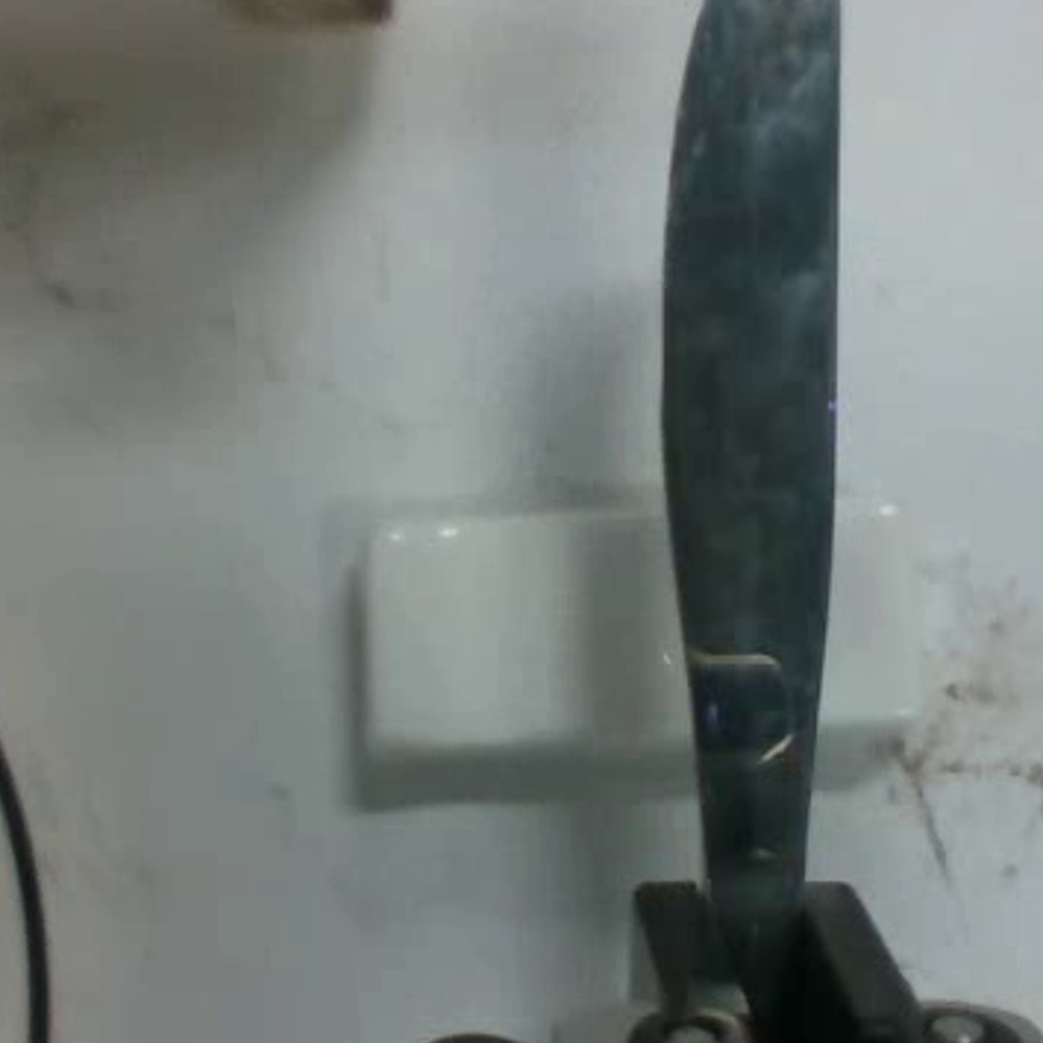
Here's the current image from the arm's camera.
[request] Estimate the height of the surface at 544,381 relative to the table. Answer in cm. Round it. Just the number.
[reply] 0
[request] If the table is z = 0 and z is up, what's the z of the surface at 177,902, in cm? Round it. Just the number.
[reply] 0
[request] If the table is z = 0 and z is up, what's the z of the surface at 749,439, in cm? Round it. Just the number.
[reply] 8
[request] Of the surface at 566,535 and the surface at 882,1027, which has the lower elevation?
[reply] surface at 566,535
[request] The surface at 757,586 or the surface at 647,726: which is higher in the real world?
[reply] surface at 757,586
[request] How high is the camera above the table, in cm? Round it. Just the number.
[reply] 24
